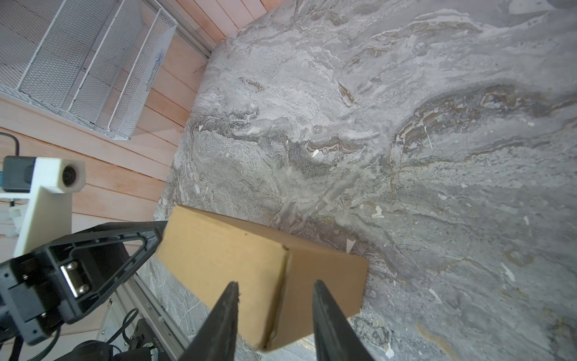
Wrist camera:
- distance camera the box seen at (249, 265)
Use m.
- 0.124 m
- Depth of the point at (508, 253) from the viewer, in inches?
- 6.4 in
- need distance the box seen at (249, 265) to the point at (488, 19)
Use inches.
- 13.5 in
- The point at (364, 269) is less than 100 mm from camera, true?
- No
